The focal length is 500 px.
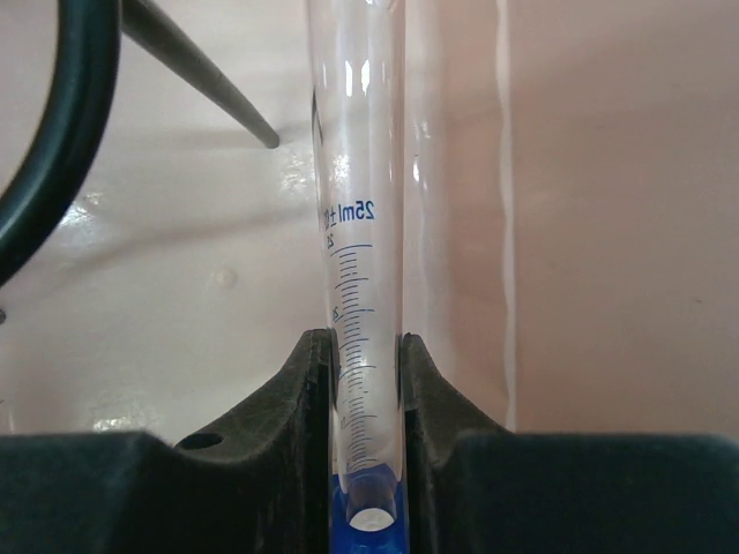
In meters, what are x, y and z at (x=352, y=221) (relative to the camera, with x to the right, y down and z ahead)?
(-0.004, -0.013, 0.117)

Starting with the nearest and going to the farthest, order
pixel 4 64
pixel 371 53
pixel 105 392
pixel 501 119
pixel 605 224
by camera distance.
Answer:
pixel 371 53
pixel 4 64
pixel 105 392
pixel 501 119
pixel 605 224

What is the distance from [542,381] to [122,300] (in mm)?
174

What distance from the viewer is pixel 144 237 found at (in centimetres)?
17.0

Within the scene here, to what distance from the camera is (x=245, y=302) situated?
0.596 ft

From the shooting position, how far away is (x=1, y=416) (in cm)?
16.8

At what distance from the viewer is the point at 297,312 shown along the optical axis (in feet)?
0.61

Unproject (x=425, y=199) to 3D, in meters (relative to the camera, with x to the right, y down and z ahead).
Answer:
(0.022, -0.030, 0.192)

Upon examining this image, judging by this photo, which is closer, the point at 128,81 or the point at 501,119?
the point at 128,81

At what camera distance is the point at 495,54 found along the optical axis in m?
0.19

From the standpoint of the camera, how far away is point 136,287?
172 mm

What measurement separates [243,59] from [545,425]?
0.20 meters

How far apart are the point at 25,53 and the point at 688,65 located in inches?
10.11

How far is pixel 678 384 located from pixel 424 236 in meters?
0.16

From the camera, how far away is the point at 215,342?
0.594ft

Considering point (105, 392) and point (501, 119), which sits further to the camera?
point (501, 119)

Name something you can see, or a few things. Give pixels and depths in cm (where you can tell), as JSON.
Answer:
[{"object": "cylinder", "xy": [363, 173], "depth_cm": 11.6}, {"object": "ring", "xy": [68, 162]}]

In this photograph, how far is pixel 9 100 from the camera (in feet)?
0.51
